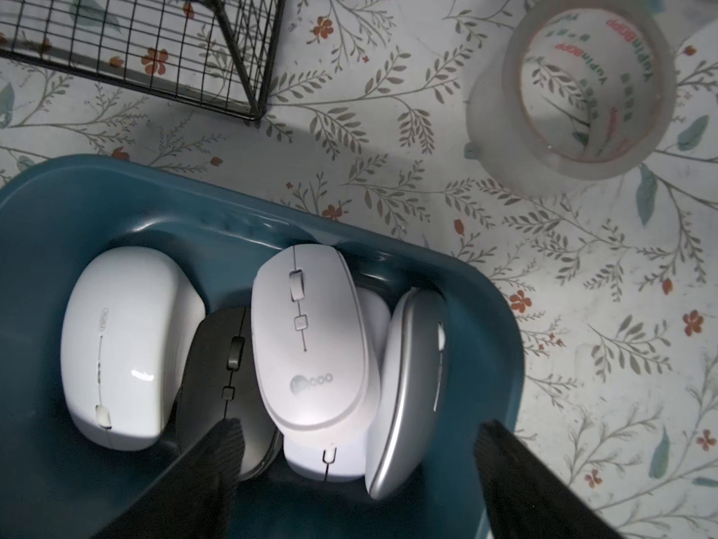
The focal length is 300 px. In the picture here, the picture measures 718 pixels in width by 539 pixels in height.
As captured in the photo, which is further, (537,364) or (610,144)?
(537,364)

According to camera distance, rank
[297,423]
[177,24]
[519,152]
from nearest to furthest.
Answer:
[297,423] → [519,152] → [177,24]

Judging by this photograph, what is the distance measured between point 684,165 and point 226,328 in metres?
0.32

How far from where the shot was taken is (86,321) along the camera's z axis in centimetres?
15.9

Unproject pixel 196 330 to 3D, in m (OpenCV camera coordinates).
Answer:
(-0.093, 0.033, 0.175)

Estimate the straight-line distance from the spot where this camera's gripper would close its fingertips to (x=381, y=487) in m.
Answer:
0.08

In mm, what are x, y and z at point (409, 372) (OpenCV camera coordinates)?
(26, 48, 153)

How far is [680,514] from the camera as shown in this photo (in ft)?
0.70

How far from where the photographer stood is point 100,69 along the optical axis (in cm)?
18.7

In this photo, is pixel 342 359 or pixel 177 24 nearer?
pixel 342 359

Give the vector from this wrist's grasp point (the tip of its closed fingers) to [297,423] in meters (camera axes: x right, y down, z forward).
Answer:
(-0.030, 0.017, 0.045)

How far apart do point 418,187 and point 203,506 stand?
0.18 m

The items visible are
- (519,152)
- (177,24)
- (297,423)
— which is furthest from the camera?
(177,24)

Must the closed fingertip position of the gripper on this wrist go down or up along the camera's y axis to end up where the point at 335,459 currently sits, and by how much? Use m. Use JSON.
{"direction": "down", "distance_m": 0.054}

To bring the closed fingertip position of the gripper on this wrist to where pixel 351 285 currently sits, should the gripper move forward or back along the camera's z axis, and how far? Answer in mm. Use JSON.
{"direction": "forward", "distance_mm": 63}

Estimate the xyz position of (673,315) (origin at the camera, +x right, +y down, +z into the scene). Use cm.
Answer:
(22.3, 3.0, 21.0)

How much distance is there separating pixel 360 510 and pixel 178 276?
6.73 inches

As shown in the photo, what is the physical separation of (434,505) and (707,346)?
0.22m

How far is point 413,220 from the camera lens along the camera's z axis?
199 mm

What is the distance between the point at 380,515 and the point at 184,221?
20.6 centimetres

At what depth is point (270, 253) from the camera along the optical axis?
0.19 meters

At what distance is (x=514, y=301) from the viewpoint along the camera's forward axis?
0.20m

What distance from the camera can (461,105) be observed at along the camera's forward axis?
0.655 ft

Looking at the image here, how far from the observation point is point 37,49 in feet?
0.61

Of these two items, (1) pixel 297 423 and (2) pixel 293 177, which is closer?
(1) pixel 297 423

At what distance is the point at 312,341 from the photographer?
146 millimetres

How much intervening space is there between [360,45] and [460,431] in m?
0.23
